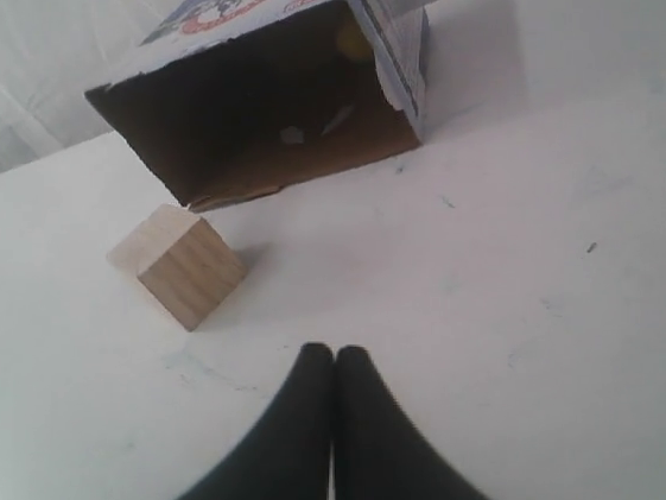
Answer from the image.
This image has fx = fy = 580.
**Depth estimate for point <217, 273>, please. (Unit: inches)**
Approx. 16.5 inches.

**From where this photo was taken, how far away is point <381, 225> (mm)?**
Approx. 409 millimetres.

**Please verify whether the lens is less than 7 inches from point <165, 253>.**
No.

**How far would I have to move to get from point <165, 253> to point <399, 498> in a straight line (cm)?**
Approx. 34.1 centimetres.

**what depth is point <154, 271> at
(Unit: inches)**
Approx. 15.2 inches.

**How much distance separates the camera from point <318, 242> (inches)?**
Approx. 16.8 inches.

